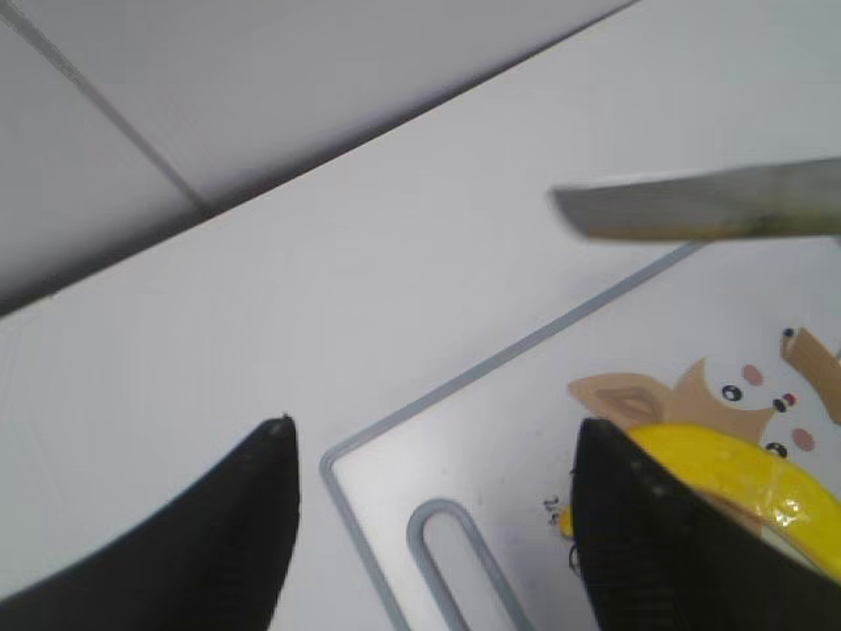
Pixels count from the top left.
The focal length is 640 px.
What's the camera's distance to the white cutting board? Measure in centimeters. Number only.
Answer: 38.8
